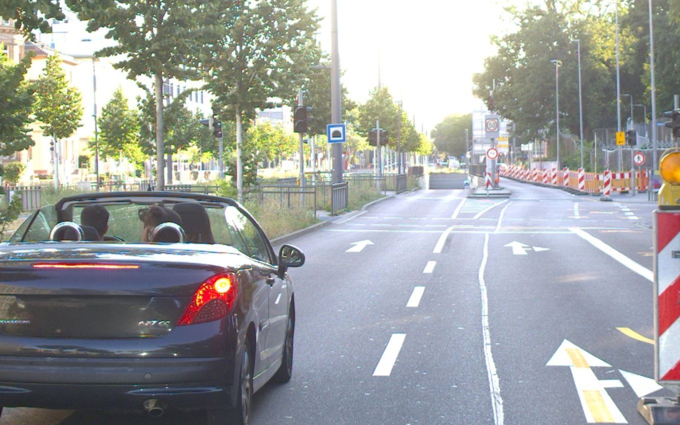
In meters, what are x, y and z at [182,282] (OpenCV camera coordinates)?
(-0.82, 0.36, 8.89)

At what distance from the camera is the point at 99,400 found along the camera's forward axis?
8.74 metres

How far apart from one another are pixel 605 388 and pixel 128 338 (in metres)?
4.42

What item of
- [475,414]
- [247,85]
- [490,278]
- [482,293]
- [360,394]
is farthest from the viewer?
[247,85]

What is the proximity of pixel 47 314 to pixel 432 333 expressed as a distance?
7.24 metres

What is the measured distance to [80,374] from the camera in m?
8.77

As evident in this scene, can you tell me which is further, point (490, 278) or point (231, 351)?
point (490, 278)

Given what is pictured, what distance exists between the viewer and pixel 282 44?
122ft

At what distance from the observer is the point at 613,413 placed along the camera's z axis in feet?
35.5

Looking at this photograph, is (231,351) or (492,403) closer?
(231,351)

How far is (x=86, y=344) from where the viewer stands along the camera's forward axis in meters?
8.81

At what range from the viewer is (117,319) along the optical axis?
883 cm

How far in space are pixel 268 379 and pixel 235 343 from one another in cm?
123

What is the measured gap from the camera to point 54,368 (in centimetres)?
880

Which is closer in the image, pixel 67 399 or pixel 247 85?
pixel 67 399

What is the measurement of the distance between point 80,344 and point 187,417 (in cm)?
67

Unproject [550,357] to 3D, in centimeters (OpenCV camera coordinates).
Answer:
(170, 116, 1390)

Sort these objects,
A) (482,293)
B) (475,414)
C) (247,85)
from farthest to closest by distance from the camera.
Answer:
(247,85), (482,293), (475,414)

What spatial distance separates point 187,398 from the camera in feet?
28.8

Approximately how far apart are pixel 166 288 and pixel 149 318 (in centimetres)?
18

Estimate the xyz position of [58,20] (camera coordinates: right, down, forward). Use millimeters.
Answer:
(-3113, -2107, 18982)

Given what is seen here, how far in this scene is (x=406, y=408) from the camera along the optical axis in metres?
11.0

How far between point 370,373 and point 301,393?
3.63 ft
